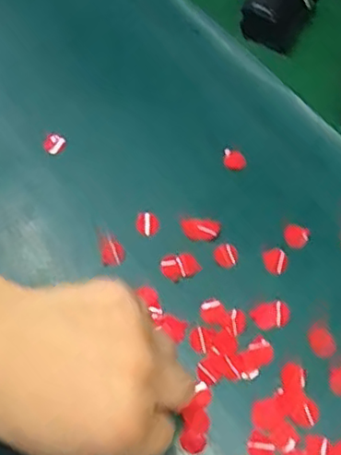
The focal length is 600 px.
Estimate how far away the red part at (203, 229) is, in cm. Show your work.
Edges: (180, 228), (220, 230)
Actual span ~ 2.8 cm
Span in the image = sqrt((220 - 180)**2 + (230 - 228)**2) = 40 px
Depth = focal length * actual span / span in the image = 600 * 2.8 / 40 = 42.0 cm
